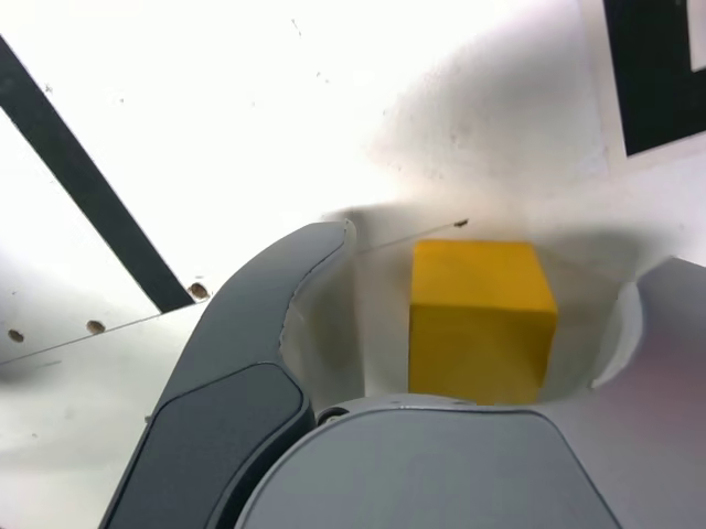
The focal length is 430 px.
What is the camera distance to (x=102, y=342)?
0.209 meters

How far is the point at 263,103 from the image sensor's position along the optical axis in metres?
0.137

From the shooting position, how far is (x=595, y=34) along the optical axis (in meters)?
0.113

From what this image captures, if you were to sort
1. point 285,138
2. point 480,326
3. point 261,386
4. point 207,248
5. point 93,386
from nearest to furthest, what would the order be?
point 261,386 → point 480,326 → point 285,138 → point 207,248 → point 93,386

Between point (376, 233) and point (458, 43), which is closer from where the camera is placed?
point (458, 43)

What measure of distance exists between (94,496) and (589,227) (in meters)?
0.344

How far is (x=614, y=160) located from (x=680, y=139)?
0.055 feet

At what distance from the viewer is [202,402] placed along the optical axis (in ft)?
0.231

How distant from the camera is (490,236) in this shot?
0.147m

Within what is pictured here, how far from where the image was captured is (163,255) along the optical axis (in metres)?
0.175

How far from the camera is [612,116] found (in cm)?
12.2

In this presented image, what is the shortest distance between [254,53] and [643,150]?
0.391ft

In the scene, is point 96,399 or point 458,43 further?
point 96,399

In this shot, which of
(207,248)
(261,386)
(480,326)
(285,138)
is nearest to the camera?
(261,386)

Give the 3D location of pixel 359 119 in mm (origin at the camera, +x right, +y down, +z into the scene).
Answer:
(3, -45, 134)

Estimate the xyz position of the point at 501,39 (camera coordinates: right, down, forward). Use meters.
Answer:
(0.042, -0.062, 0.117)

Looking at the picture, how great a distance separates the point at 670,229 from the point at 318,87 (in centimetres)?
12.0

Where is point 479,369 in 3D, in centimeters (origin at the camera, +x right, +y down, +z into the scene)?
(3.6, 2.9, 11.9)

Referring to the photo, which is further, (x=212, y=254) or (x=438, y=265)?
(x=212, y=254)

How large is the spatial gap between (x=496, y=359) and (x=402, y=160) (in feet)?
0.222

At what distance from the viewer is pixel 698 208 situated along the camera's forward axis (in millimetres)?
131

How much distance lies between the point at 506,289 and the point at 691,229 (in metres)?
0.068

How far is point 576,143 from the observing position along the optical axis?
0.418 ft
